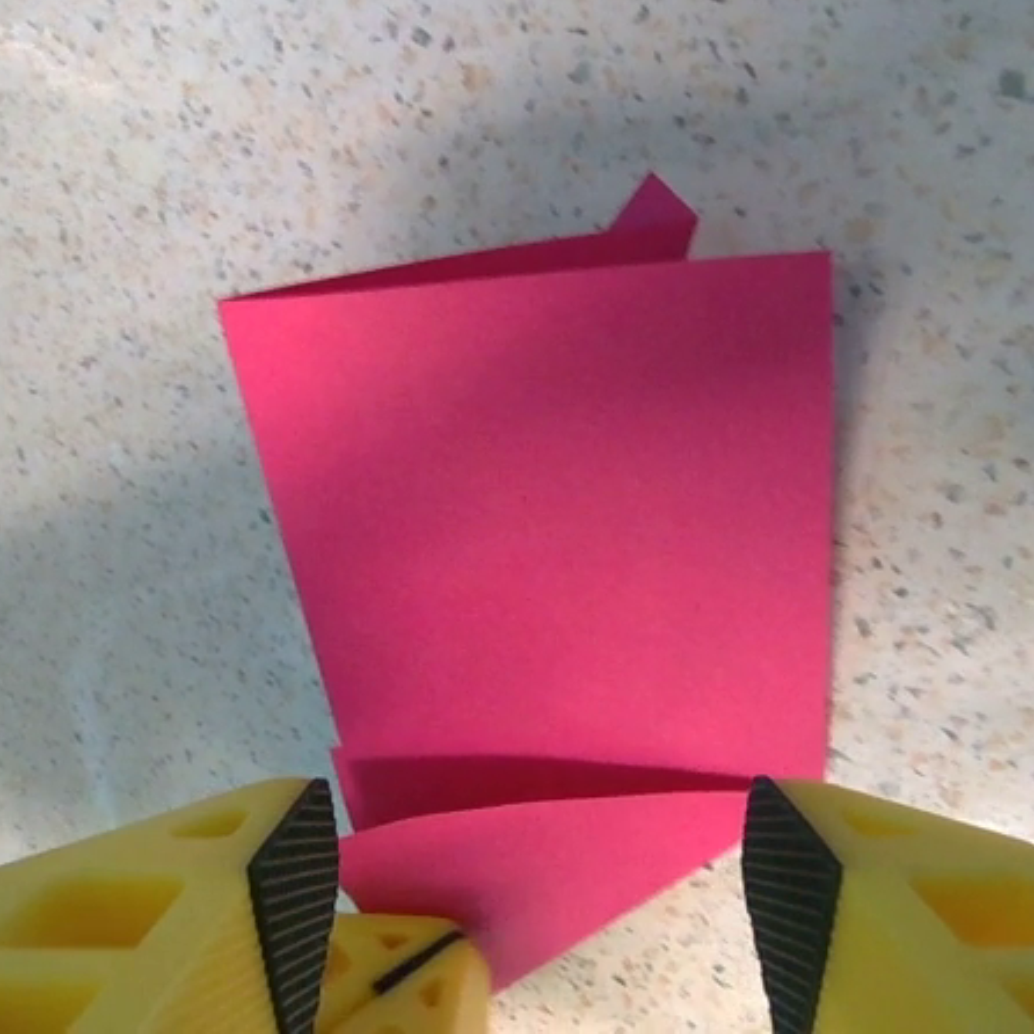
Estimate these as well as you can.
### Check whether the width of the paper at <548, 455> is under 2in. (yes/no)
No.

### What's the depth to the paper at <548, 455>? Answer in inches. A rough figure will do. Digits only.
5

